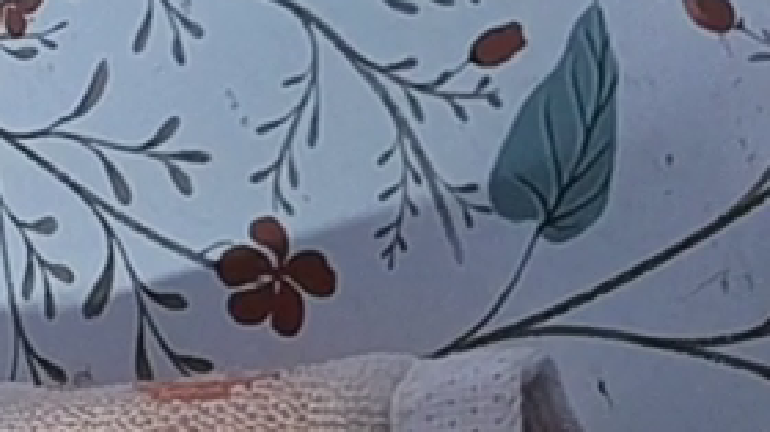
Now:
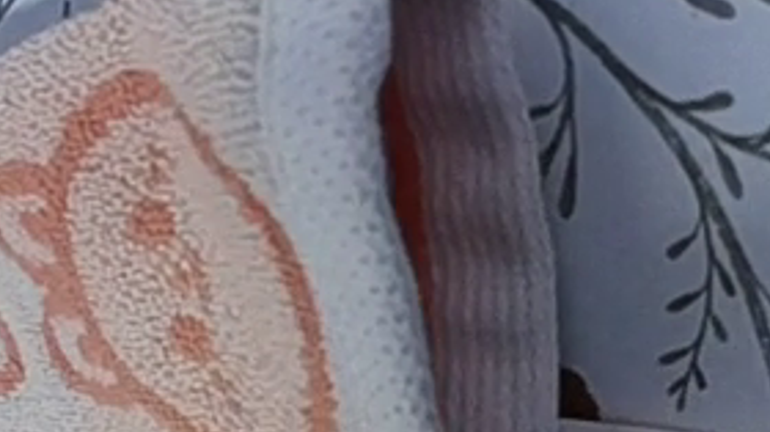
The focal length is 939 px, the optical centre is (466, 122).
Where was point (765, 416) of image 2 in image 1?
[447, 264]
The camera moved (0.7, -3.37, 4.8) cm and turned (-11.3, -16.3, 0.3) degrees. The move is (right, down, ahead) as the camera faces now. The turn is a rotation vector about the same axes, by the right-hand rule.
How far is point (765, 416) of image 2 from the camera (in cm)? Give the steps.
In image 1: (447, 264)
Lens distortion: too large to triangulate
Depth by eye ≈ 8.2 cm
